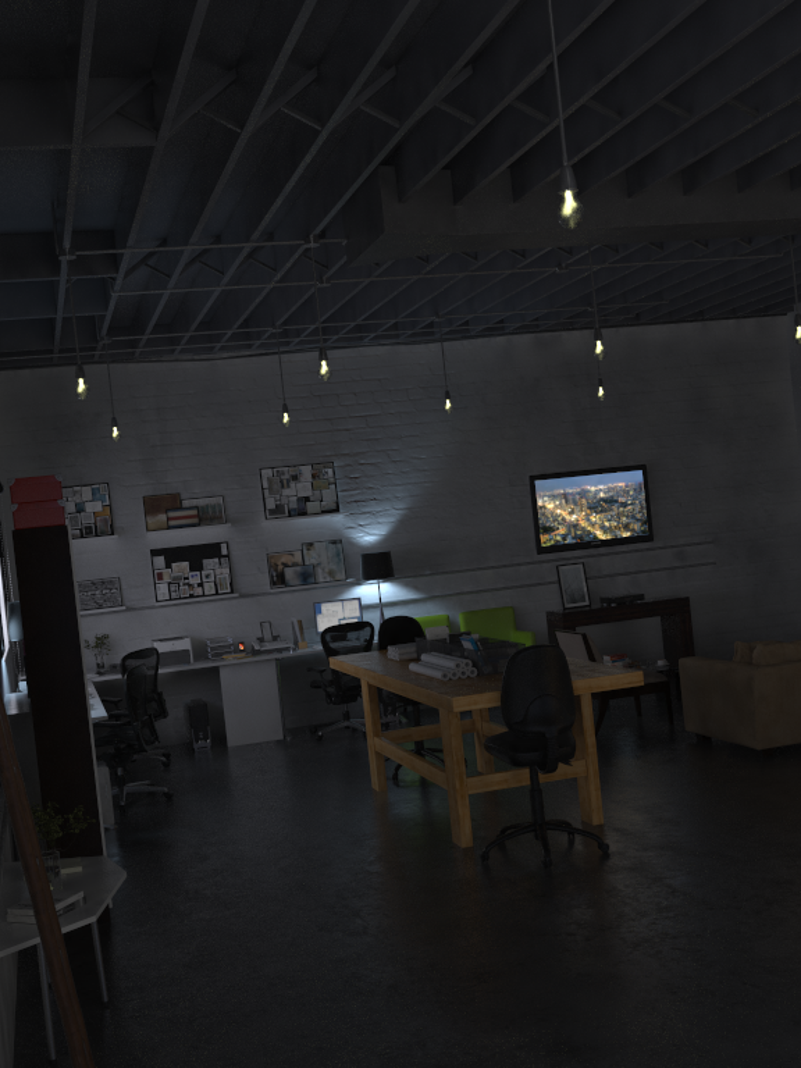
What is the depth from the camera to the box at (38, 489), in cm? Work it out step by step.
Opposite edges: (10, 491), (61, 487)
True size parallel to the image plane ≈ 26.7 cm
Apparent size = √((61 - 10)² + (491 - 487)²) = 51 px
Focal length ≈ 1230 px
Distance = focal length × true size / apparent size = 1230 × 26.7 / 51 = 643.9 cm
